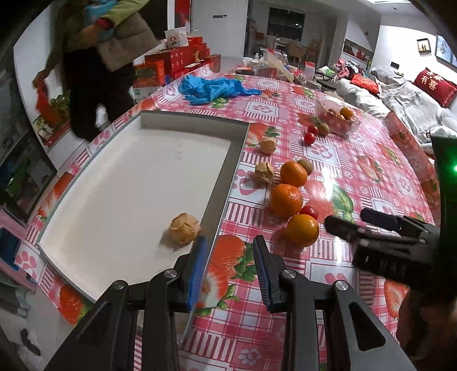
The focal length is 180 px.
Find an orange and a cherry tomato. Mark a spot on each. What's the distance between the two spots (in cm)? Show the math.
Orange: at (286, 199), depth ≈ 17.9 cm
Cherry tomato: at (311, 209), depth ≈ 18.7 cm
Offset across the image ≈ 3.7 cm
Depth offset = 18.7 - 17.9 = 0.8 cm
Distance = √(offset across the image² + depth offset²) = √(3.7² + 0.8²) = 3.8 cm
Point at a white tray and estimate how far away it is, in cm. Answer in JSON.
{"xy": [167, 165], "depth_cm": 23.6}
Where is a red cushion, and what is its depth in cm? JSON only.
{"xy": [360, 81], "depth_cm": 143.7}
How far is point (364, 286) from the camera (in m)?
0.142
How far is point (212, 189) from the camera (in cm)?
21.6
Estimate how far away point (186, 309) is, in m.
0.061
